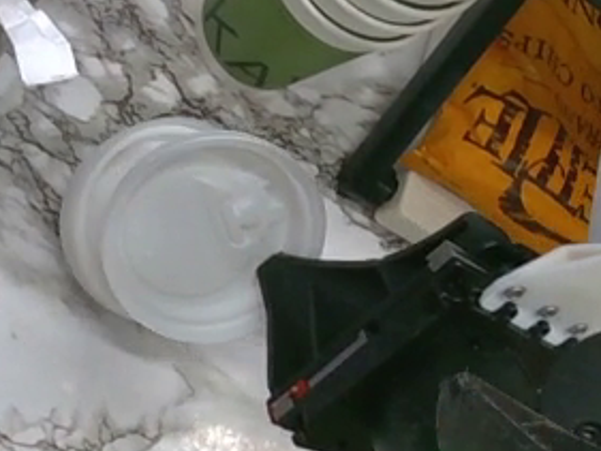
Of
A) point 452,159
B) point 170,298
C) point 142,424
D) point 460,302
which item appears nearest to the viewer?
point 460,302

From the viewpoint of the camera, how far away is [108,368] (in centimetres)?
38.8

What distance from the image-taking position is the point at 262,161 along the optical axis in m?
0.345

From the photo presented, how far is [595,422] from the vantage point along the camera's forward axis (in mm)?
170

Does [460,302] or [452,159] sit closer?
[460,302]

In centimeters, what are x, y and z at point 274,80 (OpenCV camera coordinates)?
(-1.3, -7.2, 42.2)

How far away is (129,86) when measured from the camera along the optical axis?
41.8 centimetres

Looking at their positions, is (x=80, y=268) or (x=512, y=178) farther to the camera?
(x=512, y=178)

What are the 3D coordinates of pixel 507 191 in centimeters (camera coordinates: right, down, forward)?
(11.0, -1.8, 45.9)

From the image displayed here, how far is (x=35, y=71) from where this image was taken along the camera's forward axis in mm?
202

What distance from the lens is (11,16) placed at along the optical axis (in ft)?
0.687

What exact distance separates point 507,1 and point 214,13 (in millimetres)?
142

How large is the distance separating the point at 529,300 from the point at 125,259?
0.161 meters

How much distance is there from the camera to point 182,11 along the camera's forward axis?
0.442 m

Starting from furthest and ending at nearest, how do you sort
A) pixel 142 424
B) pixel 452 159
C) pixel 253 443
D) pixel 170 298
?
pixel 452 159, pixel 253 443, pixel 142 424, pixel 170 298

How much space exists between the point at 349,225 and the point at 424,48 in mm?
127

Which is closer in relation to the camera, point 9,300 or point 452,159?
point 9,300

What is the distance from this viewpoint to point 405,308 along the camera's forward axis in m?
0.277

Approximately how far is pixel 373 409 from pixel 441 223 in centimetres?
21.2

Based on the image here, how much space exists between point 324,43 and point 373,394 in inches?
6.42

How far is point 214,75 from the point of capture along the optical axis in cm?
44.6

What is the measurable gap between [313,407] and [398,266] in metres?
0.058

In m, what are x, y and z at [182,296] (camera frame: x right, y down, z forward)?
(-0.051, 0.031, 0.358)
